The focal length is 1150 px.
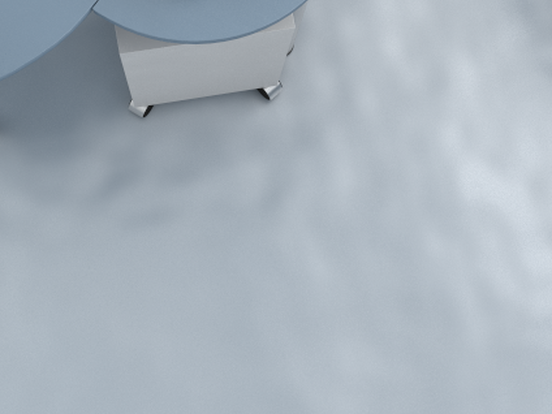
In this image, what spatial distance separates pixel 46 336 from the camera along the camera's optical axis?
278 centimetres

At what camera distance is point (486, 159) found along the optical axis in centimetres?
290

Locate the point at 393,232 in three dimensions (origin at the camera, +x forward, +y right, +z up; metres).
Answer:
(2.86, 0.29, -0.06)

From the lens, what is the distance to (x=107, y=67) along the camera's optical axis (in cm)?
286

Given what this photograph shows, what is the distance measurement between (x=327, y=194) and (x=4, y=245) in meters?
0.79

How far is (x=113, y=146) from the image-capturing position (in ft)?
9.32

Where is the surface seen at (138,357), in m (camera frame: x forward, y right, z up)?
(2.79, -0.33, -0.36)

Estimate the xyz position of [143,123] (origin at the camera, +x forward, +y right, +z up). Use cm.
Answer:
(285, -33, 21)

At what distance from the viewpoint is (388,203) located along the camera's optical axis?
287 cm

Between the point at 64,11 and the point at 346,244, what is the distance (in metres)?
1.04

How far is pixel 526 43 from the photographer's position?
2.94 meters

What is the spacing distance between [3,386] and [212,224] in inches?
24.7

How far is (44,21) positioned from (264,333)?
3.42 feet

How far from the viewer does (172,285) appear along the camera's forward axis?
9.23ft

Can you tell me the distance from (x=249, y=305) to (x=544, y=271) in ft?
2.44

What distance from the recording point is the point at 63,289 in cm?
280

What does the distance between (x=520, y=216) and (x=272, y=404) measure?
2.53ft

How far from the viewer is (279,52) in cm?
247
